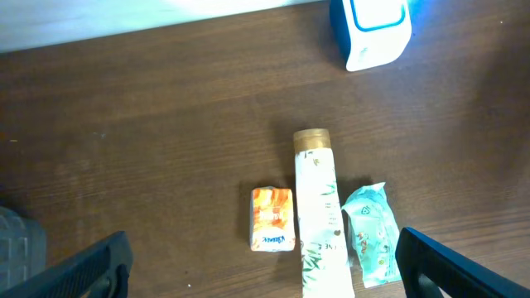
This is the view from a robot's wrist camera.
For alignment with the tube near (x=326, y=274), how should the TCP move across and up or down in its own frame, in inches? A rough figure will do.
right 3 inches, down 8 inches

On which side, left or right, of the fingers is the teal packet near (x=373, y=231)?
right

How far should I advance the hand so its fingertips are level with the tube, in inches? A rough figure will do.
6 inches

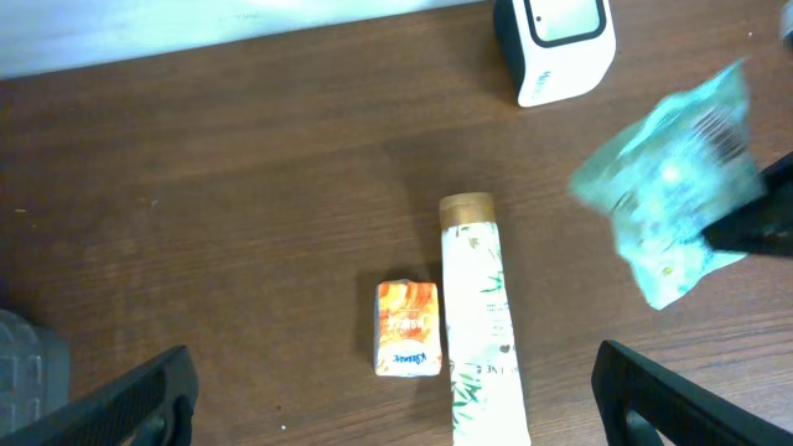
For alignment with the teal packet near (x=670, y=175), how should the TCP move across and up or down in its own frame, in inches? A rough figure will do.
right 5 inches, up 0 inches

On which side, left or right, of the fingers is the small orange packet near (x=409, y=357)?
right

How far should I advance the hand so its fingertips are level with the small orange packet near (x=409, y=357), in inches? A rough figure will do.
7 inches

